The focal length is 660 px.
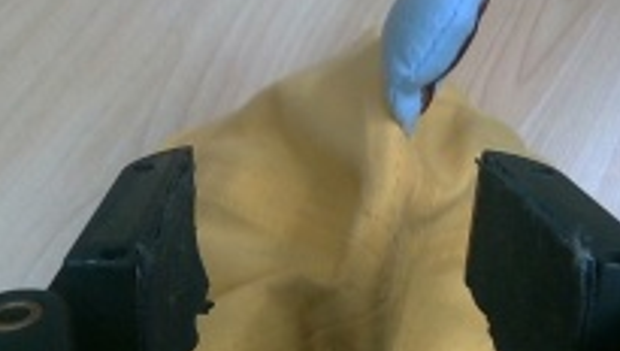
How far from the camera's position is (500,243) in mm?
97

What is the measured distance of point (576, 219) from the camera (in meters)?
0.084

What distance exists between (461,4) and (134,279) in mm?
88

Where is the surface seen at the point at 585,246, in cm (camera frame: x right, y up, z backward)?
(3.2, -0.8, -7.8)

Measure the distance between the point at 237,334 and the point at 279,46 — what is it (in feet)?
0.545

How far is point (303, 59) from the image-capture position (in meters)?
0.288

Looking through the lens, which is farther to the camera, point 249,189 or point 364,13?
point 364,13

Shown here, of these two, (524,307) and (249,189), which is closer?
(524,307)

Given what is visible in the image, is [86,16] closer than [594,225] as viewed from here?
No

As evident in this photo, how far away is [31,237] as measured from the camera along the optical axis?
0.847 ft

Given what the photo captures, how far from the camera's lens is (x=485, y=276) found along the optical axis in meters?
0.103

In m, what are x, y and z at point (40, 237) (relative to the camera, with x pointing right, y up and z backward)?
(-0.109, -0.025, -0.258)

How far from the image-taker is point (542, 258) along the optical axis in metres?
0.084

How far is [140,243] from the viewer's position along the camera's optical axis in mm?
77

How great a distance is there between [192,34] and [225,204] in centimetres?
12.9

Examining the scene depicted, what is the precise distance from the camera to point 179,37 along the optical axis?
11.38 inches
